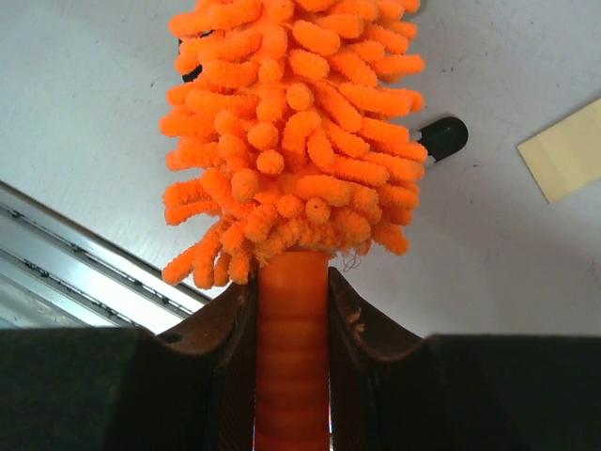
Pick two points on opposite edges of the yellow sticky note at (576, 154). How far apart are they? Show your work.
Physical size ~ 5.0 cm
Opposite edges: (558, 123), (592, 182)
Size in the image = sqrt((592 - 558)**2 + (182 - 123)**2) = 68 px
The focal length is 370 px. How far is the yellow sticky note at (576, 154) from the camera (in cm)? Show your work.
Distance from the camera = focal length * physical size / size in the image = 370 * 5.0 / 68 = 27.2 cm
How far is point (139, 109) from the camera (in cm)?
29.0
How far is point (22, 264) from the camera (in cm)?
29.5
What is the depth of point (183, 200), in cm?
12.5
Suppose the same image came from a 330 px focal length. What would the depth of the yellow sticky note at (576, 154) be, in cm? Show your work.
Distance from the camera = focal length * physical size / size in the image = 330 * 5.0 / 68 = 24.3 cm
